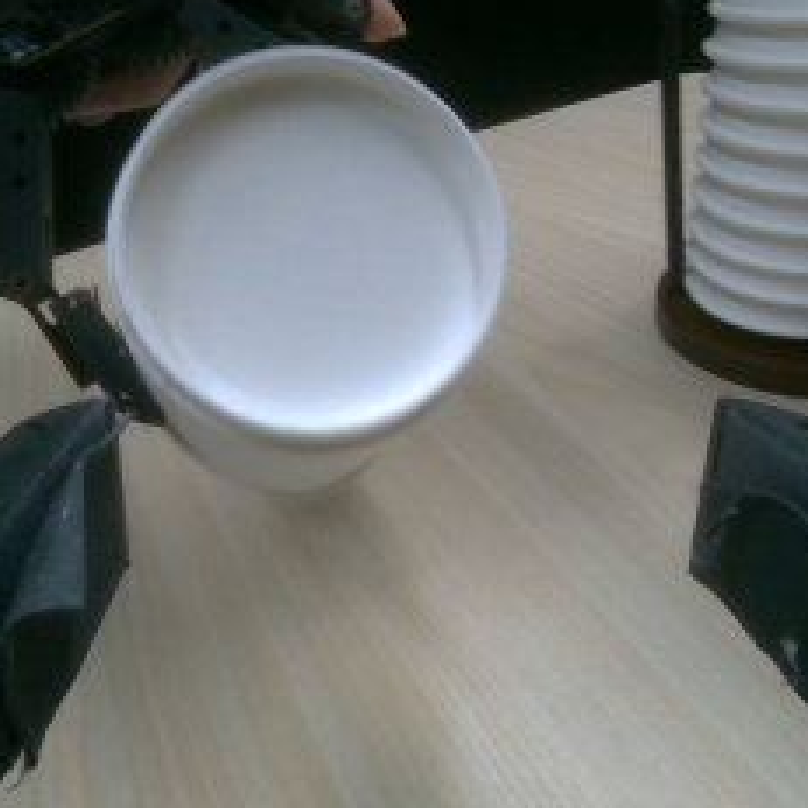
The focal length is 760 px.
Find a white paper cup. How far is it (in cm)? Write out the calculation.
Position in the image: (309, 229)
Edge pixels: (155, 117), (435, 396)
Size in pixels = sqrt((435 - 155)^2 + (396 - 117)^2) = 395 px
True size: about 5.8 cm
Distance from the camera = focal length * true size / size in pixels = 760 * 5.8 / 395 = 11.2 cm
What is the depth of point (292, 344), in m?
0.114
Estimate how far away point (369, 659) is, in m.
0.195
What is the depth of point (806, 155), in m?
0.222
